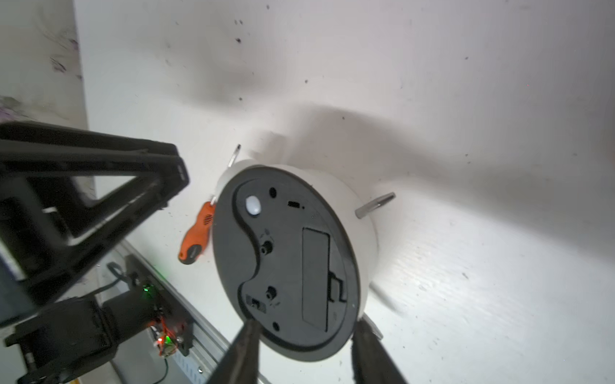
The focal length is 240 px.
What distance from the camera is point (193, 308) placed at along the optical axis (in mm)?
340

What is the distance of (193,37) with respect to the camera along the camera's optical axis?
23.9cm

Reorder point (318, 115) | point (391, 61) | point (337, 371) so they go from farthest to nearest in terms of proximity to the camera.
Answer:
point (337, 371)
point (318, 115)
point (391, 61)

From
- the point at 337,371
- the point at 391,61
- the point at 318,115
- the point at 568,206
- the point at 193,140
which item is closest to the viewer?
the point at 568,206

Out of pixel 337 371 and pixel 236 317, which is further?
pixel 236 317

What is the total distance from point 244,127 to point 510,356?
9.28 inches

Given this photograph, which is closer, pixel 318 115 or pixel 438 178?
pixel 438 178

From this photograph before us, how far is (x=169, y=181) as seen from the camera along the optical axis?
140mm

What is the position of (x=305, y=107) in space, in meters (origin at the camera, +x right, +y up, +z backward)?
(-0.002, 0.059, -0.183)

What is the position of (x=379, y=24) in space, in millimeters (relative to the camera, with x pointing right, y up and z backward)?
(42, 92, -146)

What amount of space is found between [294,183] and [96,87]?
457mm

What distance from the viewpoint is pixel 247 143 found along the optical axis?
8.75 inches

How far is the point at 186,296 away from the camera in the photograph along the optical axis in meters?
0.34

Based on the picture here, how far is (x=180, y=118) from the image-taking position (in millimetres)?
274

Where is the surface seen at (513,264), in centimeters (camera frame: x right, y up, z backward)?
(10.8, -3.6, -13.1)

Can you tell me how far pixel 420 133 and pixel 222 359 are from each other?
14.0 cm

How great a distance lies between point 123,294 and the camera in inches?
14.32

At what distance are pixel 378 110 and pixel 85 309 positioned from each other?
0.43 metres

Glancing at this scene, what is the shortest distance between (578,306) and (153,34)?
1.344ft

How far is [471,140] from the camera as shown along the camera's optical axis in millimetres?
131

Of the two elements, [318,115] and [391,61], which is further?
[318,115]

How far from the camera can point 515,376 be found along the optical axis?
139 mm

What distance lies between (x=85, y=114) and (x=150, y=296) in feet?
1.26
